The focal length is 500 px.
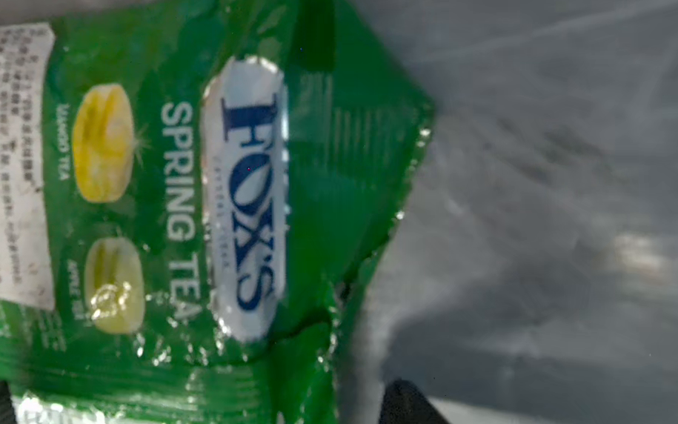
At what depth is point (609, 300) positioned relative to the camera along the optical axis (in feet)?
0.326

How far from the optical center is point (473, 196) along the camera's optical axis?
9.5 centimetres

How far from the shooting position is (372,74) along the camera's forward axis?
8.2 centimetres

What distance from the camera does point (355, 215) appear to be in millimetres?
90

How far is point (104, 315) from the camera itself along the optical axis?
8.4cm

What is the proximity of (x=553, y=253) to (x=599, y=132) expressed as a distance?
0.020m

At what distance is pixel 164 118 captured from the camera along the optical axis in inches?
2.83

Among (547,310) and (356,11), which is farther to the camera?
(547,310)

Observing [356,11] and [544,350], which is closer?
[356,11]

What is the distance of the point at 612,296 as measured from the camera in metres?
0.099

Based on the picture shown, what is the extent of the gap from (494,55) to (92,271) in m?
0.073

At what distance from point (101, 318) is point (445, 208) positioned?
0.063 meters

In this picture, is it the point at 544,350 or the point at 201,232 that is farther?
the point at 544,350

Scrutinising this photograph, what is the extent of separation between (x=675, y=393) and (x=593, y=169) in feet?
0.129

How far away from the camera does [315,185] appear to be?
8.4 centimetres

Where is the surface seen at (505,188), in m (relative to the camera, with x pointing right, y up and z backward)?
(0.026, 0.004, -0.093)

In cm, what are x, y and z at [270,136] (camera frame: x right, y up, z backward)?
(-1.1, 1.1, -7.6)

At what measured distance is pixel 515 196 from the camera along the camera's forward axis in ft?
0.307

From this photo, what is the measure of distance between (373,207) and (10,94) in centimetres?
6.6

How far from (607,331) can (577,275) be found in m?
0.011

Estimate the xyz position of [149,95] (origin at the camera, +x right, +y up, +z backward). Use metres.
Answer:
(-0.029, 0.016, -0.072)
